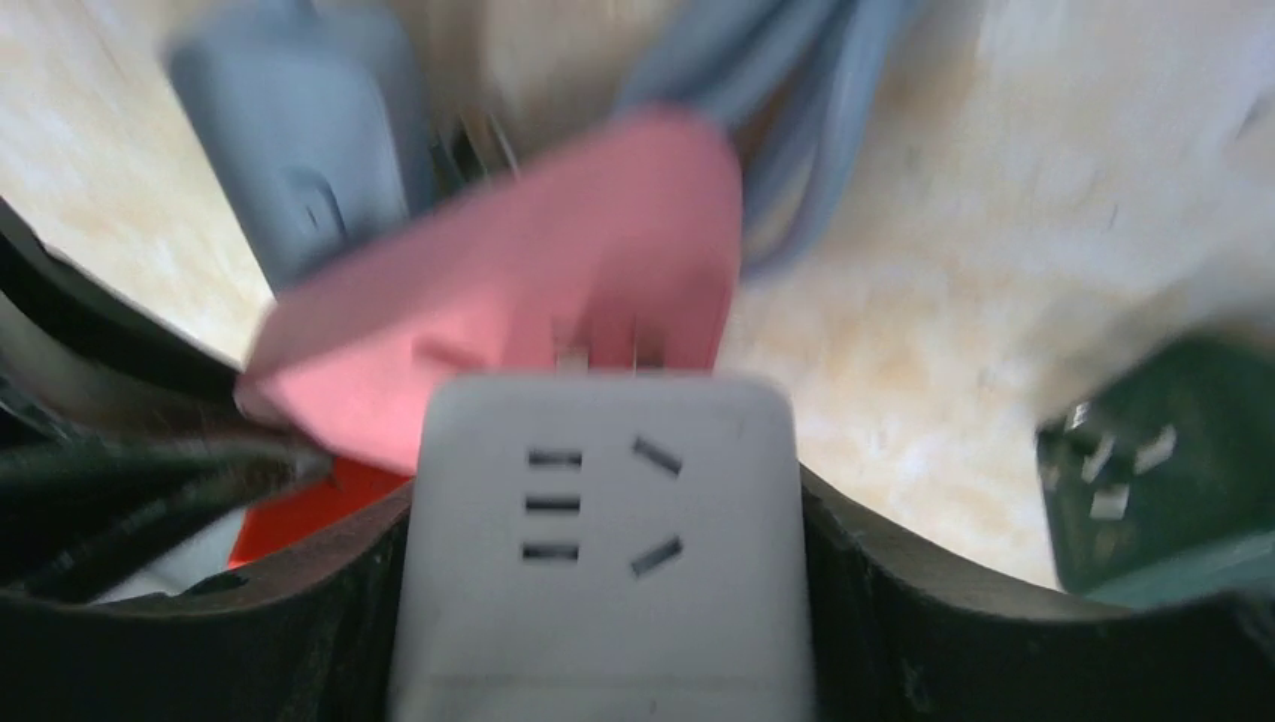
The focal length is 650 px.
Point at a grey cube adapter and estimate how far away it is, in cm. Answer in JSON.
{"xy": [298, 83], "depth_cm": 12.9}
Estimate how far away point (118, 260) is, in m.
0.260
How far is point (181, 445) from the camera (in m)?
0.125
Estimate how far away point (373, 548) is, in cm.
8.5
